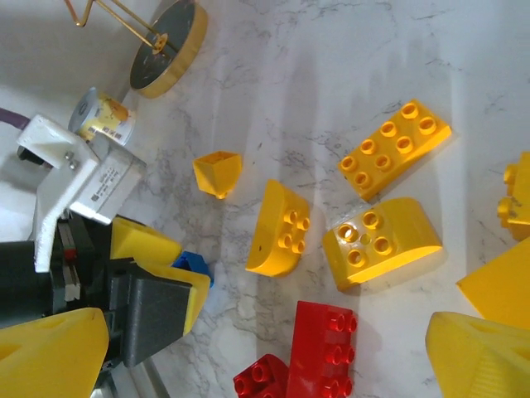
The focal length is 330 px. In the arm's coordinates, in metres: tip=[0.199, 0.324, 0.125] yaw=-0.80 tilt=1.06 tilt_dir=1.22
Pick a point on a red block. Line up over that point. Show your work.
Red block: pixel (323, 354)
Where the gripper would land: (397, 346)
Error right in the picture ≈ -0.028 m
Error up in the picture ≈ -0.004 m
Picture right, in the arm's axes = (cos(yaw), sin(yaw)) = (cos(-0.80), sin(-0.80)) = (0.697, -0.717)
Picture up, in the arm's axes = (-sin(yaw), cos(yaw)) = (0.717, 0.697)
Move = error right × picture right + error up × picture up = -0.028 × (0.697, -0.717) + (-0.004) × (0.717, 0.697) = (-0.022, 0.017) m
Goal = tip + move = (0.199, 0.324) + (-0.022, 0.017) = (0.177, 0.341) m
Distance to move = √((-0.022)² + 0.017²) = 0.028 m
Lined up already (within 0.02 m)? 0.028 ≥ 0.02, so no
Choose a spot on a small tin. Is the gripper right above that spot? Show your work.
Small tin: pixel (98, 114)
Where the gripper would land: (397, 346)
Error right in the picture ≈ -0.326 m
Error up in the picture ≈ 0.293 m
Picture right, in the arm's axes = (cos(yaw), sin(yaw)) = (cos(-0.80), sin(-0.80)) = (0.697, -0.717)
Picture up, in the arm's axes = (-sin(yaw), cos(yaw)) = (0.717, 0.697)
Move = error right × picture right + error up × picture up = -0.326 × (0.697, -0.717) + 0.293 × (0.717, 0.697) = (-0.017, 0.438) m
Goal = tip + move = (0.199, 0.324) + (-0.017, 0.438) = (0.182, 0.762) m
Distance to move = √((-0.017)² + 0.438²) = 0.438 m
Lined up (within 0.02 m)? 0.438 ≥ 0.02, so no
